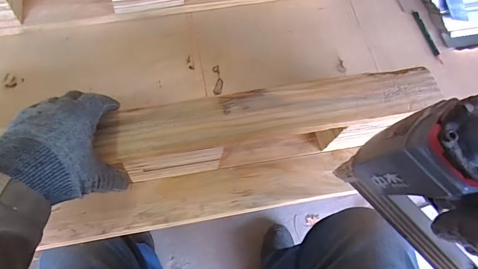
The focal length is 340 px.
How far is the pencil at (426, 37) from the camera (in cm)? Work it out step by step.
Opposite edges: (413, 11), (442, 63)
Physical span parallel to the image plane ~ 10.3 cm
Span in the image = sqrt((442 - 413)**2 + (63 - 11)**2) = 60 px
Distance = focal length * physical span / span in the image = 340 * 10.3 / 60 = 58.4 cm
